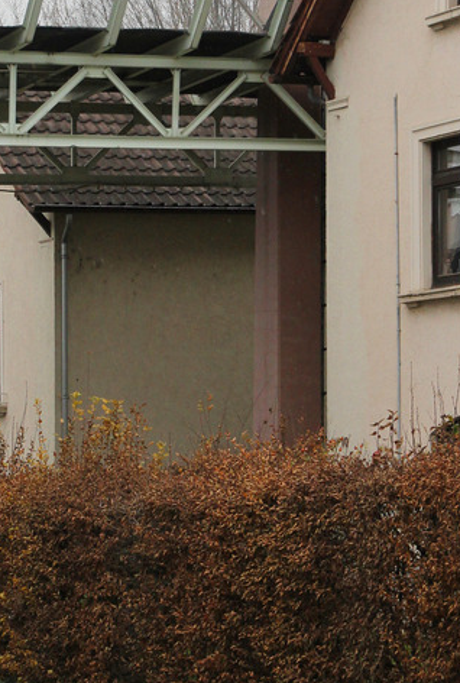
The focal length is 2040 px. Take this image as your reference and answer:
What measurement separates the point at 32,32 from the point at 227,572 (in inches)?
352

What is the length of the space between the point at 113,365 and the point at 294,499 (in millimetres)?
16950

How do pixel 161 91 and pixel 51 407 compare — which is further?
pixel 51 407

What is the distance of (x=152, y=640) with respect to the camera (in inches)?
637

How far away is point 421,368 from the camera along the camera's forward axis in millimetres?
22530

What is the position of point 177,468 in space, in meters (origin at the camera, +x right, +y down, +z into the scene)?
(-0.43, 1.02, 16.70)

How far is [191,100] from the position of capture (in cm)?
2550

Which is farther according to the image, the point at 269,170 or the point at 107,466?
the point at 269,170

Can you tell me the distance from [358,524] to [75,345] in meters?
17.4

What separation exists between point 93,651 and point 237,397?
612 inches

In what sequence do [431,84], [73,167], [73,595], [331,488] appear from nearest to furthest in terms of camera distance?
[331,488], [73,595], [431,84], [73,167]

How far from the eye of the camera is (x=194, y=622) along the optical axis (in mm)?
15702

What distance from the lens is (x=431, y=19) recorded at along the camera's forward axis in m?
22.4

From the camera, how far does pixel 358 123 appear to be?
23.9 m

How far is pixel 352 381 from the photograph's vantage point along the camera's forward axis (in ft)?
78.1

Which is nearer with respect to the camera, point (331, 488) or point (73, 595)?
point (331, 488)

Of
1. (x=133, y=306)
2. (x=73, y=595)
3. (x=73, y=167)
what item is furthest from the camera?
(x=133, y=306)

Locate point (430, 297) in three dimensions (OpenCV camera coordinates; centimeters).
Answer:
(217, -48, 2228)

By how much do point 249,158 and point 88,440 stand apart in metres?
10.5

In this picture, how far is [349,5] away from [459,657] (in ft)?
40.4

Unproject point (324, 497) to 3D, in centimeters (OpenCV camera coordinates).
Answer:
(66, 109, 1456)

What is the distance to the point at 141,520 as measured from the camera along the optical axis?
1645 cm

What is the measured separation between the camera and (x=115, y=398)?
3147 cm
